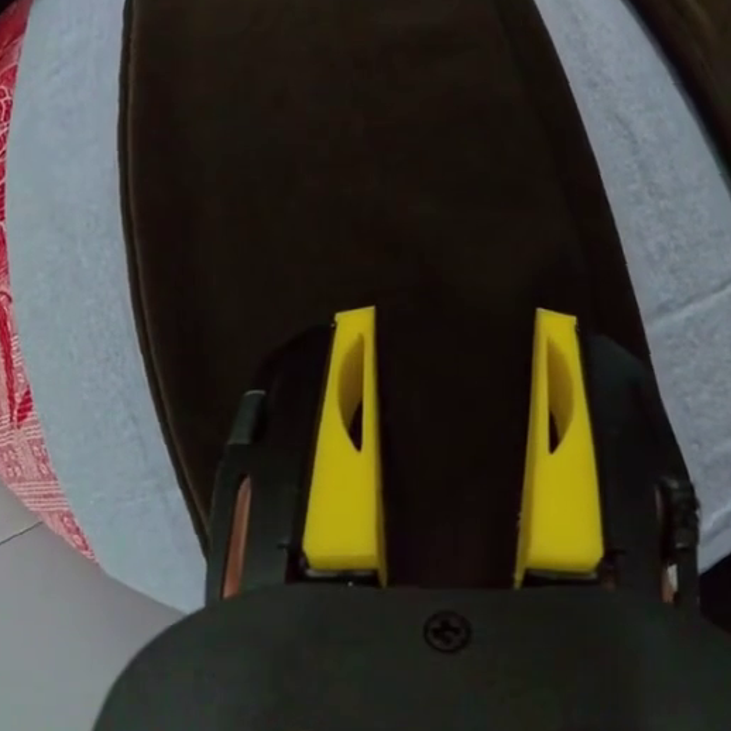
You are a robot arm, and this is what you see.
Compare the point at (393, 195) with the point at (139, 480): which one is closer to the camera?
=> The point at (393, 195).
what depth is the point at (302, 150) at
=> Around 8 inches.
Let me know whether the point at (194, 395) is farther from the camera than 19 inches. (Y/N)
=> N.
Estimate the distance that separates the point at (724, 311) and the point at (393, 195).
=> Around 8 inches.
Work out how far the point at (724, 311) is from the camera's viewpoint.
=> Around 6 inches.
